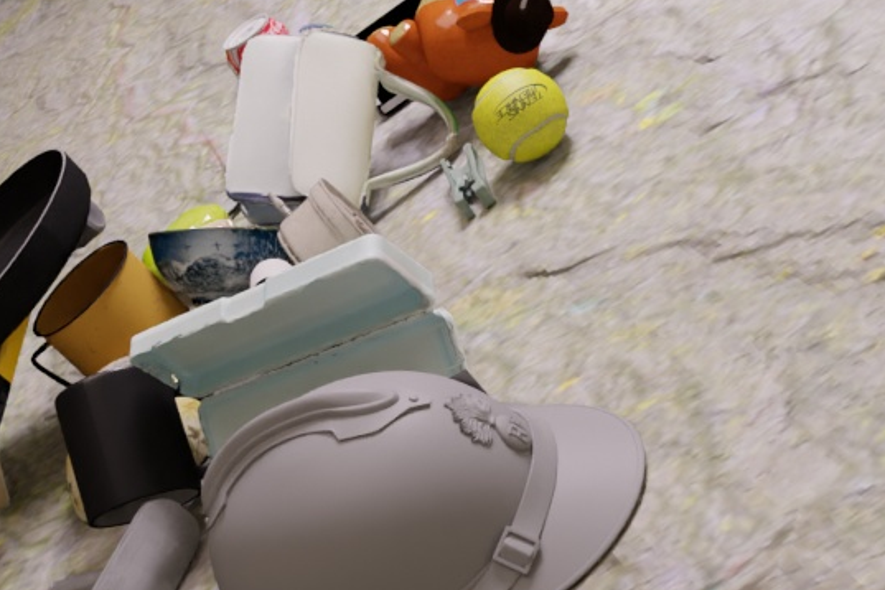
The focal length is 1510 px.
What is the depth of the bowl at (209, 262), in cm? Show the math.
Edge pixels: (158, 272), (282, 247)
Actual size ≈ 10.0 cm
Apparent size = √((282 - 158)² + (272 - 247)²) = 126 px
Distance = focal length × actual size / apparent size = 1510 × 10.0 / 126 = 119.8 cm
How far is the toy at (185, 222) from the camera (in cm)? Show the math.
Edge pixels: (146, 266), (219, 205)
Actual size ≈ 8.2 cm
Apparent size = √((219 - 146)² + (266 - 205)²) = 95 px
Distance = focal length × actual size / apparent size = 1510 × 8.2 / 95 = 130.3 cm
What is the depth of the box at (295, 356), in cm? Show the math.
Edge pixels: (132, 365), (426, 271)
Actual size ≈ 18.8 cm
Apparent size = √((426 - 132)² + (365 - 271)²) = 309 px
Distance = focal length × actual size / apparent size = 1510 × 18.8 / 309 = 91.9 cm
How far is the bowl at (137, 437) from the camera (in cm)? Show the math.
Edge pixels: (82, 379), (129, 522)
Actual size ≈ 10.9 cm
Apparent size = √((129 - 82)² + (522 - 379)²) = 151 px
Distance = focal length × actual size / apparent size = 1510 × 10.9 / 151 = 109.0 cm
